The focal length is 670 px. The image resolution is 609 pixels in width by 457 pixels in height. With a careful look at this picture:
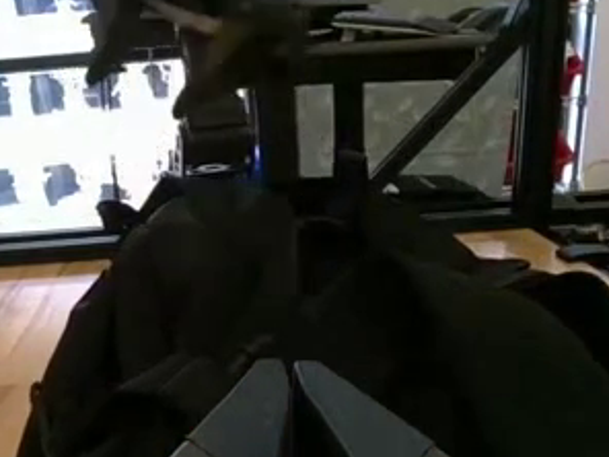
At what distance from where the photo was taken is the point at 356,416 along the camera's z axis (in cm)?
8.0

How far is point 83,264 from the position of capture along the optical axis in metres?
0.621

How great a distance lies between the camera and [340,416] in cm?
8.0

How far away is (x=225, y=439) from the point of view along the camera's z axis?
0.237 feet

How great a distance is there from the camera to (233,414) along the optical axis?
0.079 m

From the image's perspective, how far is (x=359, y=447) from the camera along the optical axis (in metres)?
0.072

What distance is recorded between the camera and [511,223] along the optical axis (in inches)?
28.76

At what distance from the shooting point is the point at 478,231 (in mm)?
717

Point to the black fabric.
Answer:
[387,334]
